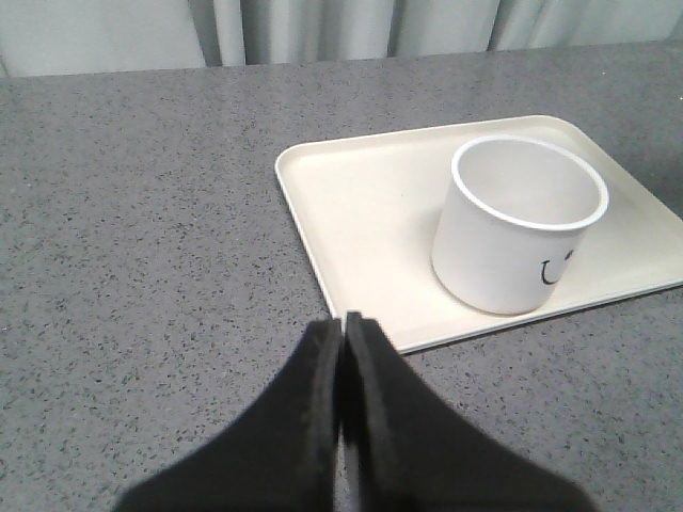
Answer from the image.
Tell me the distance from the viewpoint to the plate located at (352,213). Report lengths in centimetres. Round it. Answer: 41 centimeters
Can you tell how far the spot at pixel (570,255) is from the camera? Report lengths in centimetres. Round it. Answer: 31 centimeters
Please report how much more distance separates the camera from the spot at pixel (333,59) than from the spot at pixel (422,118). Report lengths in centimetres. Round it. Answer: 11 centimeters
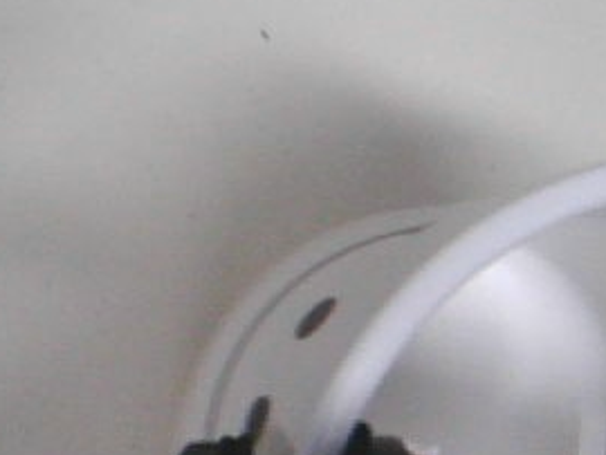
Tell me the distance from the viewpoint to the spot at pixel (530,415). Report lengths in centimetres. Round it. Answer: 20 centimeters
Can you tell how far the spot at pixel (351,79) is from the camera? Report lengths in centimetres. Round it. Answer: 22 centimeters
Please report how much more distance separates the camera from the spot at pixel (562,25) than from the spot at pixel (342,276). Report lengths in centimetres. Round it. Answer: 5 centimeters
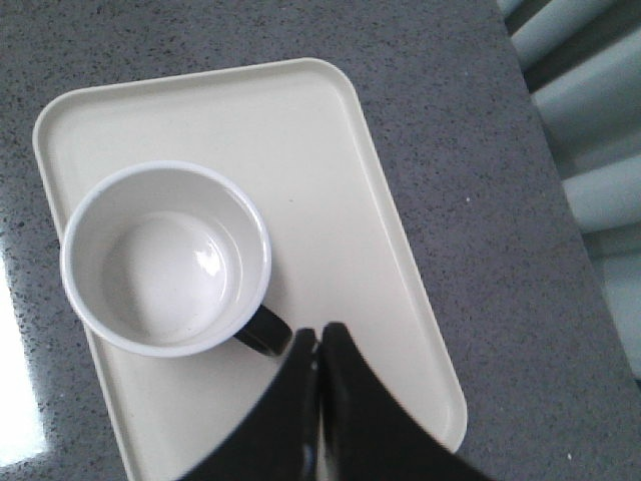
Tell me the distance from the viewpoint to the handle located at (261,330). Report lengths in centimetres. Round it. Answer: 25 centimeters
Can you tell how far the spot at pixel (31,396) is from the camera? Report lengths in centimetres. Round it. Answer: 28 centimeters
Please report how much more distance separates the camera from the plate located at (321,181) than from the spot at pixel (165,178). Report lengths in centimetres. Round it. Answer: 12 centimeters
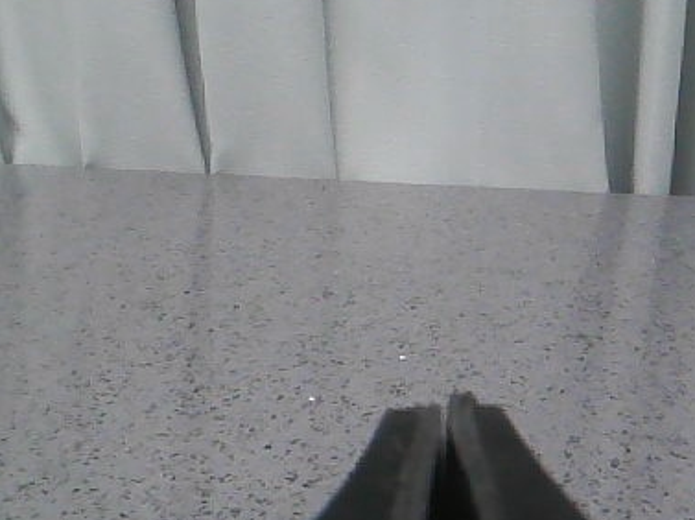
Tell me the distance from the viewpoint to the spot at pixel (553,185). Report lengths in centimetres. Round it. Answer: 62 centimeters
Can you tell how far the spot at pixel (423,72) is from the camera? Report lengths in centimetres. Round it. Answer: 61 centimeters
